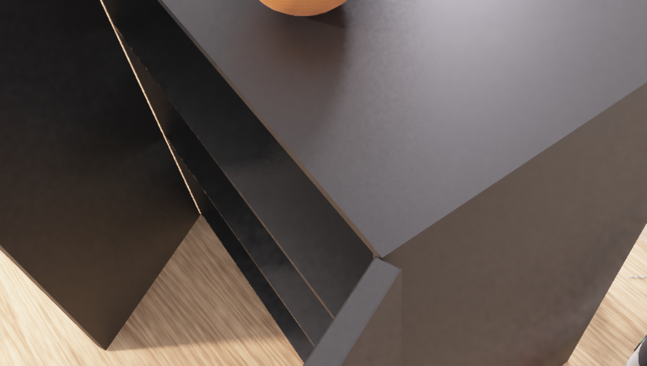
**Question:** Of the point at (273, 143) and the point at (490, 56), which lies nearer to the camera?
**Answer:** point at (490, 56)

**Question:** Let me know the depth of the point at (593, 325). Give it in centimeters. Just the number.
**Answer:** 88.7

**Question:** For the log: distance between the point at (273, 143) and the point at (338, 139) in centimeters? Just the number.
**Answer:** 26.4

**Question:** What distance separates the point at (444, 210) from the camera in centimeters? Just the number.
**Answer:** 31.8

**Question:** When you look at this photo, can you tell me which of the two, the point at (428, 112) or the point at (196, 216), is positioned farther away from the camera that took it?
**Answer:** point at (196, 216)

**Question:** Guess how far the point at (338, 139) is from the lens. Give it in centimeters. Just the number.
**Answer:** 35.0

